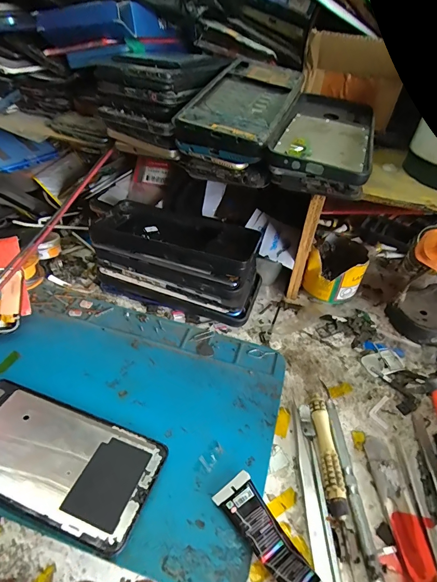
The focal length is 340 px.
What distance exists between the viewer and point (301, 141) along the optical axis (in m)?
0.274

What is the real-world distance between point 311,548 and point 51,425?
0.205 metres

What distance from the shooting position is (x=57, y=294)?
382mm

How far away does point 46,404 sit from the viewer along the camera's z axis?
27.8 centimetres

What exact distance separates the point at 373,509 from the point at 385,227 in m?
0.382

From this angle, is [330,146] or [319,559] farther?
[330,146]

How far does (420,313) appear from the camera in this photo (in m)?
0.370

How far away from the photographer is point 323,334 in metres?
0.366

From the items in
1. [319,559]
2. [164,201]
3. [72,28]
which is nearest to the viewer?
[319,559]

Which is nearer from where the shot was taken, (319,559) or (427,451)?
(319,559)

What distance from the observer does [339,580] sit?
0.209 m

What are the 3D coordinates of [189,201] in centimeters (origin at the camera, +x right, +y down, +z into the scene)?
(-3.6, -10.9, 41.8)

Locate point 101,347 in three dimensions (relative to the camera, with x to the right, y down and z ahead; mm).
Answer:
(-113, 54, 332)

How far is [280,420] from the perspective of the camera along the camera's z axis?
0.288 meters

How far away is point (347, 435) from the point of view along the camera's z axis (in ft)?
0.930

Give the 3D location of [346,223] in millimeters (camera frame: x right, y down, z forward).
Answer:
(194, -102, 519)

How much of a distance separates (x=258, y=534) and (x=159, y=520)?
6.4 cm

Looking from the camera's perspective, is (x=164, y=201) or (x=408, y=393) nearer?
(x=408, y=393)

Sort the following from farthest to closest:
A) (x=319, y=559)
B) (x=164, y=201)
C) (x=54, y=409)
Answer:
(x=164, y=201) > (x=54, y=409) > (x=319, y=559)

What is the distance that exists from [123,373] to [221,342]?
0.099 meters

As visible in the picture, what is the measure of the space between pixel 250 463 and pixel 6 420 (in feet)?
0.628

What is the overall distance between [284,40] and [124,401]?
0.386 m

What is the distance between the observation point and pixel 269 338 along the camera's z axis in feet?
1.157
